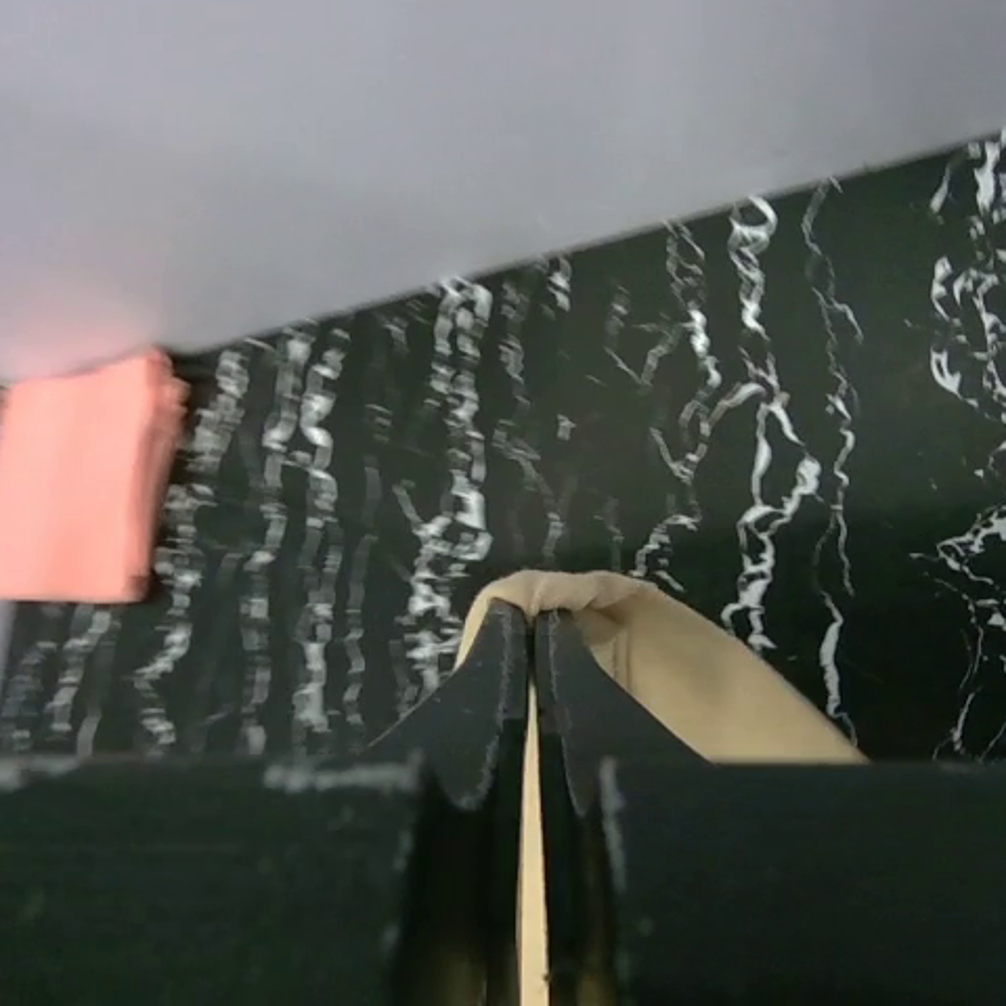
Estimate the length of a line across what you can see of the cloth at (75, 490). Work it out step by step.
Actual size ≈ 21.1 cm
Edge pixels: (52, 599), (101, 369)
Size in the image = √((101 - 52)² + (599 - 369)²) = 235 px
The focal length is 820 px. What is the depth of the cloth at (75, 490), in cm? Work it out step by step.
Distance = focal length × actual size / size in the image = 820 × 21.1 / 235 = 73.6 cm
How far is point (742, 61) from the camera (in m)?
0.409
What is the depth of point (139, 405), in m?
0.707
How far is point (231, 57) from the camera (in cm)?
40.8
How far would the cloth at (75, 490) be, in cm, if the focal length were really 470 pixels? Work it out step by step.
Distance = focal length × actual size / size in the image = 470 × 21.1 / 235 = 42.2 cm
